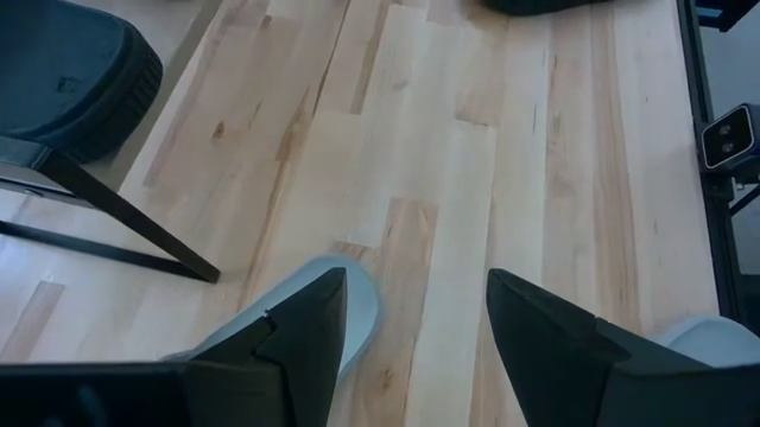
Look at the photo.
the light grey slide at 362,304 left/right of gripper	left
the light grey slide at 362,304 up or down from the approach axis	down
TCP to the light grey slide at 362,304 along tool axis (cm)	14
